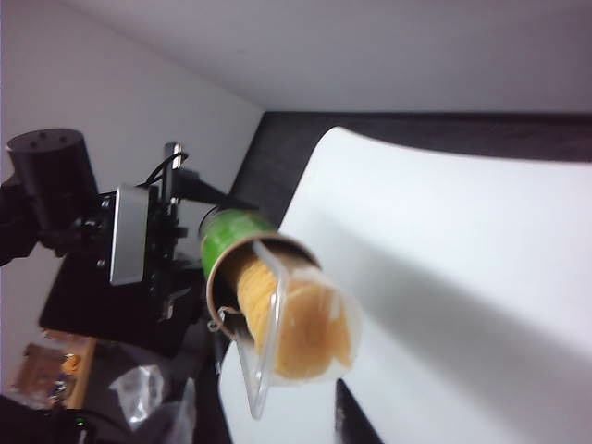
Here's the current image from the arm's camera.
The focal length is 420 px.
Operator: Say the depth of the desk at (462, 260). Use feet. Number only.
Robot: 1.1
Operator: Tell me: the spot at pixel (214, 148) or the spot at pixel (468, 55), which is nearer the camera?
Robot: spot at pixel (468, 55)
Operator: When you look at this photo, can you tell me which of the two, the spot at pixel (412, 107) or the spot at pixel (392, 156), is positioned farther away from the camera that took it?
Robot: spot at pixel (412, 107)
Operator: Estimate the camera's range to the spot at pixel (278, 429). Use feet. Number only.
Robot: 1.6
Operator: Is it the case that the spot at pixel (351, 102) lies farther from the camera than the spot at pixel (81, 110)?
Robot: No
